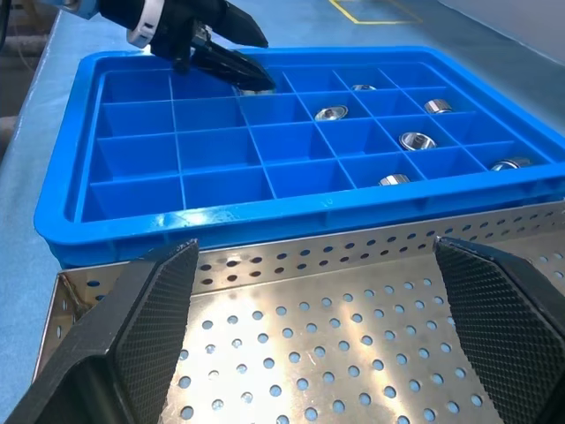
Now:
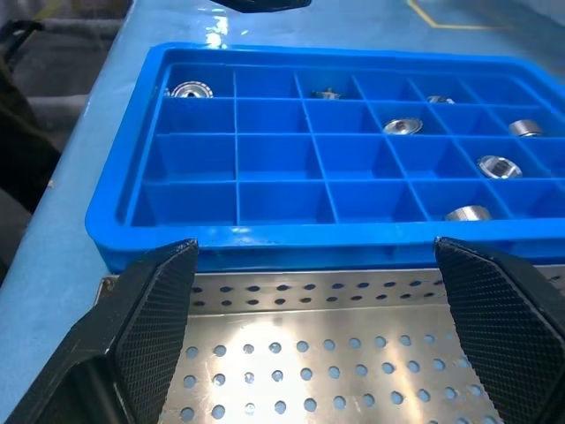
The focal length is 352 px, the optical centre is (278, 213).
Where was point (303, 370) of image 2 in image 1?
[260, 337]
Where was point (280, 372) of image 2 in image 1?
[239, 340]
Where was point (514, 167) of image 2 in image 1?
[429, 140]
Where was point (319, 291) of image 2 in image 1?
[266, 263]
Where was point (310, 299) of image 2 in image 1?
[259, 273]
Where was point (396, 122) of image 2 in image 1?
[325, 110]
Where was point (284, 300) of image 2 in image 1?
[236, 276]
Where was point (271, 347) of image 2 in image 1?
[229, 321]
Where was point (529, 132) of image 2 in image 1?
[441, 110]
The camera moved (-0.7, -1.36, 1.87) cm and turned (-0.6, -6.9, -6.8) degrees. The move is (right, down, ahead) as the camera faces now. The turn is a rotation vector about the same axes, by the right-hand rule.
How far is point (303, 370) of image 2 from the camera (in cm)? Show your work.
Same point in image 1: (260, 337)
Lens distortion: small
Without the rotation = (260, 337) rotated by (0.6, 6.9, 6.8) degrees = (288, 332)
Shift in y = 332 - 370 = -38 px
Pixels from centre = 332 - 213 = 119 px
Depth = (focal length × move down - pixels from centre × move ahead) / shift = (352 × (-1.36) - 119 × 1.87) / (-38) = (-478.72 - 222.53) / (-38) = -701.25 / (-38) = 18.5 cm
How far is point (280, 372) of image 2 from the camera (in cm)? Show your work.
Same point in image 1: (239, 340)
Lens distortion: small
Without the rotation = (239, 340) rotated by (0.6, 6.9, 6.8) degrees = (267, 332)
Shift in y = 332 - 372 = -40 px
Pixels from centre = 332 - 213 = 119 px
Depth = (focal length × move down - pixels from centre × move ahead) / shift = (352 × (-1.36) - 119 × 1.87) / (-40) = (-478.72 - 222.53) / (-40) = -701.25 / (-40) = 17.5 cm
